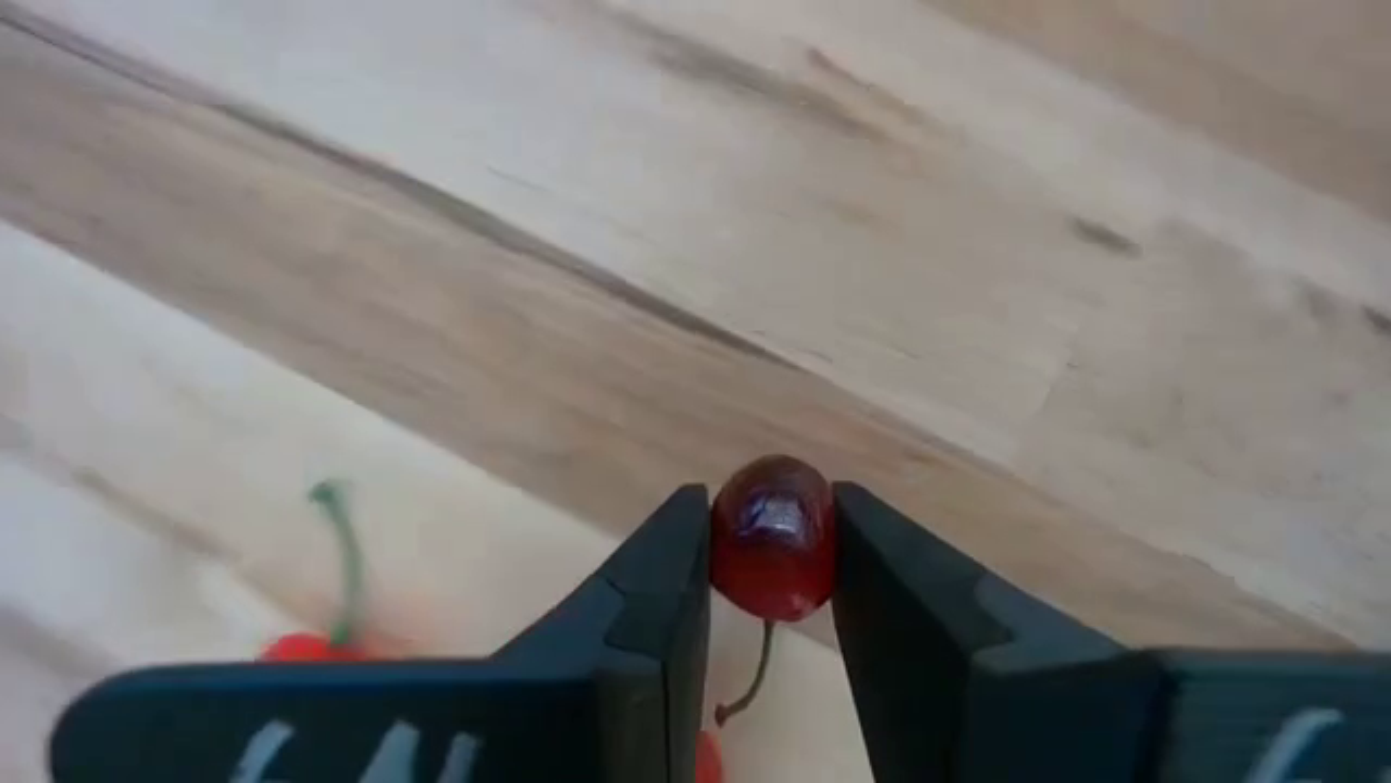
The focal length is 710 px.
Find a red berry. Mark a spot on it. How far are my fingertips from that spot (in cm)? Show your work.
Where the fingertips would meet: at (777, 514), depth ≈ 10.9 cm
Red berry: at (774, 512), depth ≈ 9.5 cm
Ahead = object depth − fingertip depth = 9.5 − 10.9 = -1.4 cm
Right of the fingertips ≈ -0.2 cm
Down from the fingertips ≈ -0.3 cm
Straight-line distance = √(ahead² + right² + down²) = √((-1.4)² + (-0.2)² + (-0.3)²) = 1.4 cm
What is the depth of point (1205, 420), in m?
0.11
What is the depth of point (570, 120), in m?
0.11
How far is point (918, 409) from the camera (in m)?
0.11
